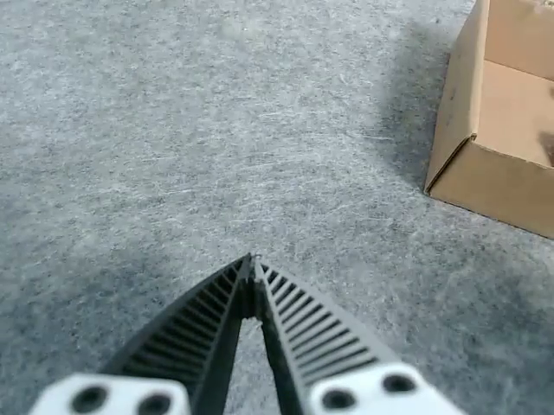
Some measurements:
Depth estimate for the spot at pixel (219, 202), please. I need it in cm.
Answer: 21.2 cm
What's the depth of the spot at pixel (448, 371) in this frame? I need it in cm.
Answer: 17.4 cm
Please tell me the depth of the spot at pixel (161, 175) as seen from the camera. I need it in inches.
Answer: 8.6 in
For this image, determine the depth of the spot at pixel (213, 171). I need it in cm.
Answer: 22.3 cm
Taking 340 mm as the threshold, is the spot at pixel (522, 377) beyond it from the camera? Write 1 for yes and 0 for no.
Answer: 0
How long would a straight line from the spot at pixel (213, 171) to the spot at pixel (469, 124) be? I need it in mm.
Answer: 135 mm
